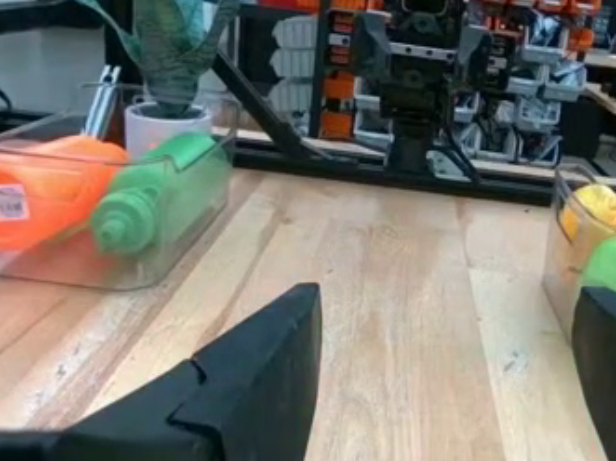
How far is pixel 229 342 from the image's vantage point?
3.23 inches

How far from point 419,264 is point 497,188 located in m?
0.241

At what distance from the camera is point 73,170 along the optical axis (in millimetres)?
441

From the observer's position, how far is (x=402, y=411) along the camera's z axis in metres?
0.361

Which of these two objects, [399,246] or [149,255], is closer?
[149,255]

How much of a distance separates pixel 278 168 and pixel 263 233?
195 mm

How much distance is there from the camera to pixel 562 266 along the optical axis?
469 mm

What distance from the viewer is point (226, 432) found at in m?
0.062

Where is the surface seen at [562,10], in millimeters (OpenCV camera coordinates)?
(970, -841, 2163)

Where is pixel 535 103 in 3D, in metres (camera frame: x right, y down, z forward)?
(0.891, -0.500, 2.259)

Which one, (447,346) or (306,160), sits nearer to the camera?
(447,346)

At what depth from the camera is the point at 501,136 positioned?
2368 mm

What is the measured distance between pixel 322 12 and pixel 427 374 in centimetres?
257.1

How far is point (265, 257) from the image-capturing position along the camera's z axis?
542 mm

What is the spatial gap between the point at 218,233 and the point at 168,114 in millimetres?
189

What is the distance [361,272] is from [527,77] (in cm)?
201.6

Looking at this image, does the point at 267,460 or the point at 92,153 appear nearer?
the point at 267,460

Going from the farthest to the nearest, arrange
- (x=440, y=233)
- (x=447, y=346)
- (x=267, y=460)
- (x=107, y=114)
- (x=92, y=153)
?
(x=107, y=114) → (x=440, y=233) → (x=92, y=153) → (x=447, y=346) → (x=267, y=460)

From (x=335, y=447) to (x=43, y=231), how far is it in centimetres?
26.4

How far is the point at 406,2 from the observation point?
1.844ft

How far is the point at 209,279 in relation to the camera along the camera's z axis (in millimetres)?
495

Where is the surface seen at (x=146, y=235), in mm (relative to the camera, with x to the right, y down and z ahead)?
(-118, 3, 470)

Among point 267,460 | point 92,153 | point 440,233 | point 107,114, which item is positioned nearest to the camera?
point 267,460
